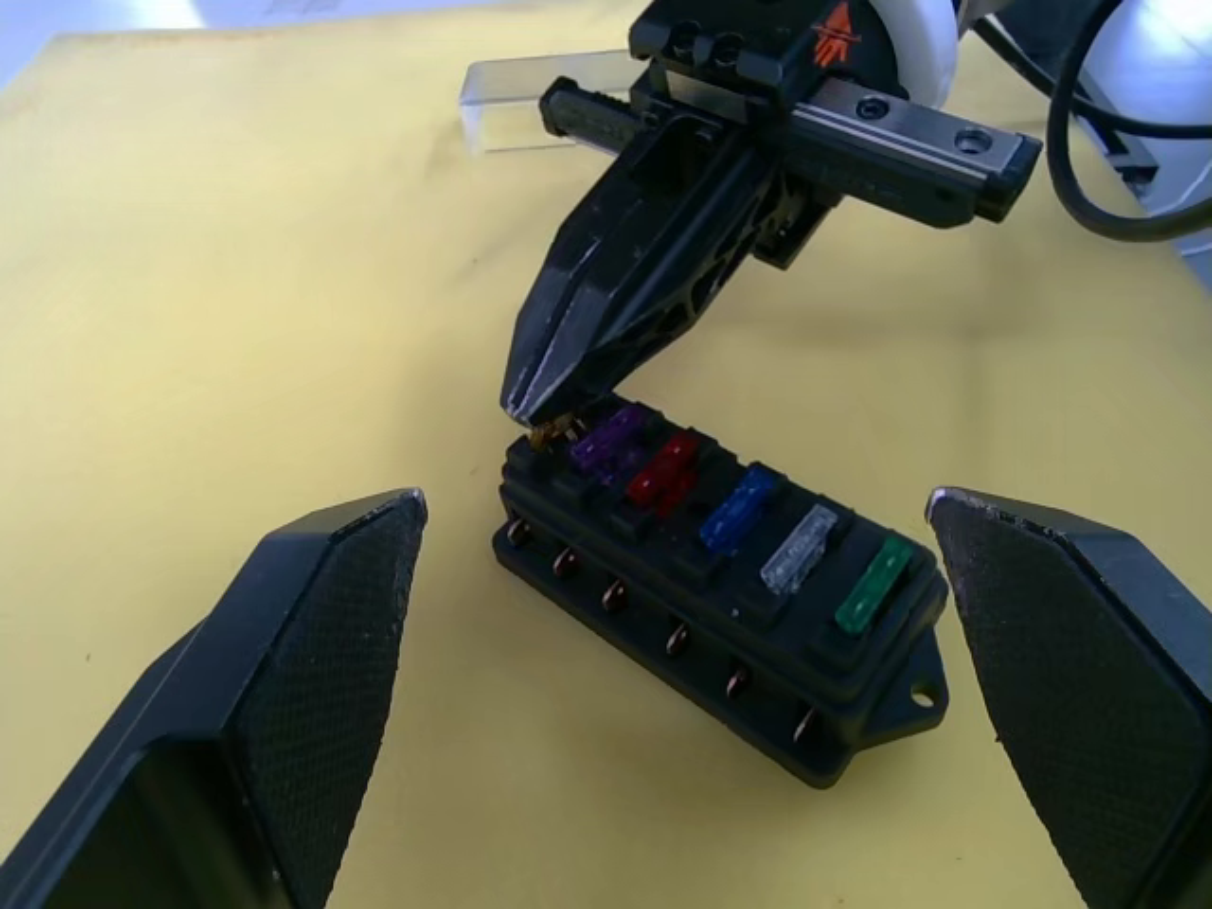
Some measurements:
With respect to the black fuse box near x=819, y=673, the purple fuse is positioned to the left in the frame.
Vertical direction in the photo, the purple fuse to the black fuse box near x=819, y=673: down.
